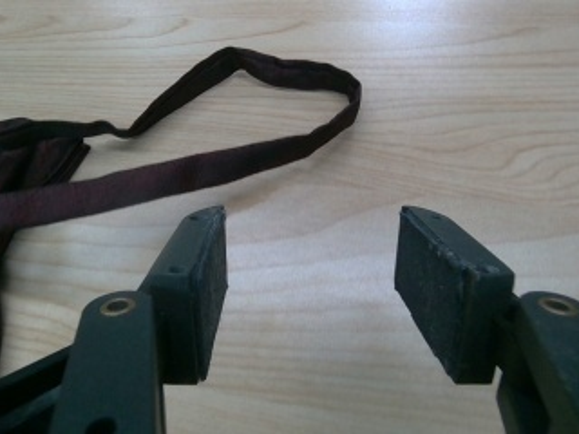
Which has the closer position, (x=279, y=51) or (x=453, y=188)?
(x=453, y=188)

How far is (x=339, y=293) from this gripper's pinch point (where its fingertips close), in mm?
46

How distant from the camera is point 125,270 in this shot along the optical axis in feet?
0.534

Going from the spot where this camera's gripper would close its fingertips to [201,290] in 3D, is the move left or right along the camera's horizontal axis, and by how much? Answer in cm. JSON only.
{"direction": "left", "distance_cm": 2.3}

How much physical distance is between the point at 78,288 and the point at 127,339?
0.393 feet

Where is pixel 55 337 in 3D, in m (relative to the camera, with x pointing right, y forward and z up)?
(-0.094, 0.154, -0.048)

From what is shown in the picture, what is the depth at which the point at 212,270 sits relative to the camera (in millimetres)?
88

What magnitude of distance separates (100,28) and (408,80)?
0.570ft

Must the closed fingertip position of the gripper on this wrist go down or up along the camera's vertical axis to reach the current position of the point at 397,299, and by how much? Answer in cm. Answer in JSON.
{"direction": "down", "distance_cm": 2.4}

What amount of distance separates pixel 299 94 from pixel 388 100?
0.136 ft

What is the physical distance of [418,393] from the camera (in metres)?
0.135

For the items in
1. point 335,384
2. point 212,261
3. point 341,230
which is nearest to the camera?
point 212,261

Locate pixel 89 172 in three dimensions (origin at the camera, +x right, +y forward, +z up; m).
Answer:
(-0.094, 0.183, 0.021)

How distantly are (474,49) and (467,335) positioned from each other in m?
0.164

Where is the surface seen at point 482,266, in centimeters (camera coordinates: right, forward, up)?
(3.5, 7.2, -0.9)

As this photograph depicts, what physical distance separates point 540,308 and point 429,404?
8.1 centimetres

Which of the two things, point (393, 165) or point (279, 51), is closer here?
point (393, 165)

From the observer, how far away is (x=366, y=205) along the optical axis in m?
0.163

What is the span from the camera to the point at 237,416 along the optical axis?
0.450ft

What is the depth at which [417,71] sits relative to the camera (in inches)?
7.37

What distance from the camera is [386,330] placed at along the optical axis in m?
0.144

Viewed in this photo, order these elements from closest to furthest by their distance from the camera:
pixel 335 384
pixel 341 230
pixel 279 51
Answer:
pixel 335 384, pixel 341 230, pixel 279 51

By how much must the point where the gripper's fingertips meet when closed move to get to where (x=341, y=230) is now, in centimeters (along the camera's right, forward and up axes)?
(1.4, 4.7, 0.1)

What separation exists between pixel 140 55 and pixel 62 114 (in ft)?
0.169

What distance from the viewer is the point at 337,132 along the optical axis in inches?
6.65

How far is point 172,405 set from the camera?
0.140 metres

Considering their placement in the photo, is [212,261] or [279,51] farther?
[279,51]
